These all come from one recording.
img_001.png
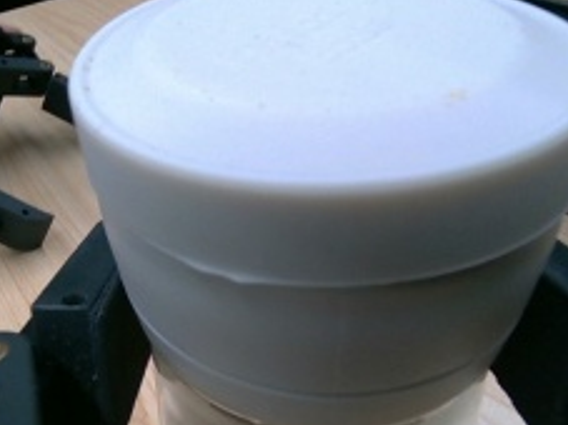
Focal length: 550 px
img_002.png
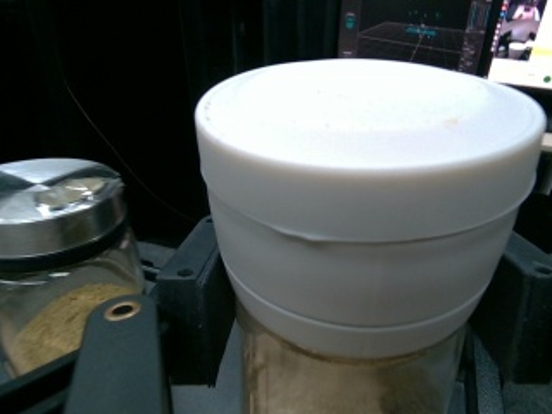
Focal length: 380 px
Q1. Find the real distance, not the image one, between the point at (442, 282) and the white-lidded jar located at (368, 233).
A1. 0.017 m.

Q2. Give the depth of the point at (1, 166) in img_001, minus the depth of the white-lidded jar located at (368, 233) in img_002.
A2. 0.253 m.

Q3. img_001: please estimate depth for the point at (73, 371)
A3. 0.070 m.

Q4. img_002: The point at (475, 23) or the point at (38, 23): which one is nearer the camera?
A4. The point at (38, 23).

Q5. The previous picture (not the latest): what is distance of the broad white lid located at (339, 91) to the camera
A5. 0.059 m.

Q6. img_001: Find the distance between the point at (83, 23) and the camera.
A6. 0.441 m.

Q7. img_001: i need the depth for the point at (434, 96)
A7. 0.058 m.

